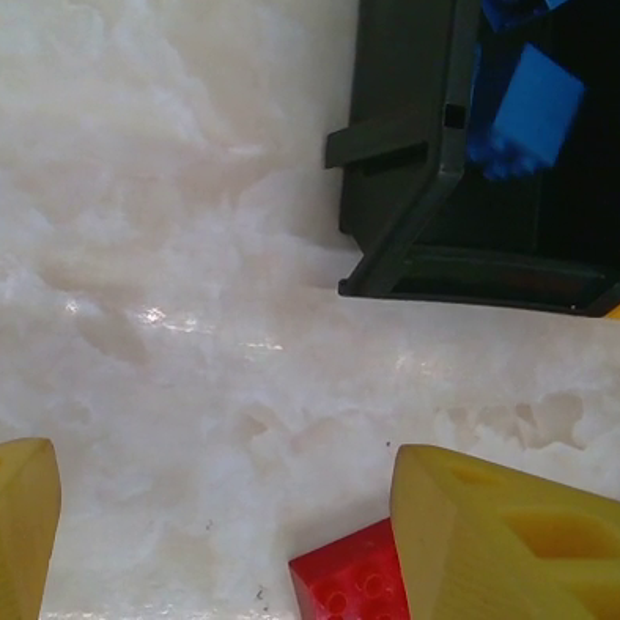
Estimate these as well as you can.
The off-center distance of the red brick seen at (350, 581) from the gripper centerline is 4.8cm right.
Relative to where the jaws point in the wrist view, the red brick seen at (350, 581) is 14.6cm down.
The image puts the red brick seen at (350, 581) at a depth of 23.5cm.
